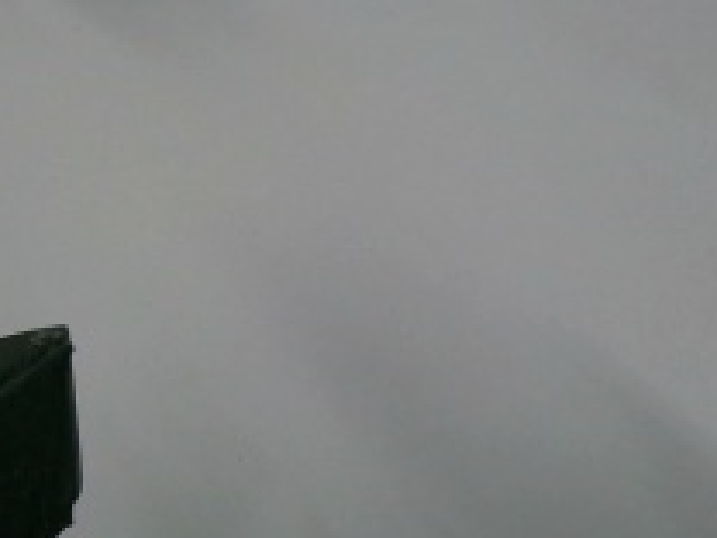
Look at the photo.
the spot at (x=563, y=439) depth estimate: 0.151 m
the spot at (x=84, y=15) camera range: 0.256 m
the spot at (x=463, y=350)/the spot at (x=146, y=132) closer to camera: the spot at (x=463, y=350)
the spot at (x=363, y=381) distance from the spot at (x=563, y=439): 0.043 m
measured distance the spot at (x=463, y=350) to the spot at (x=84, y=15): 0.180 m
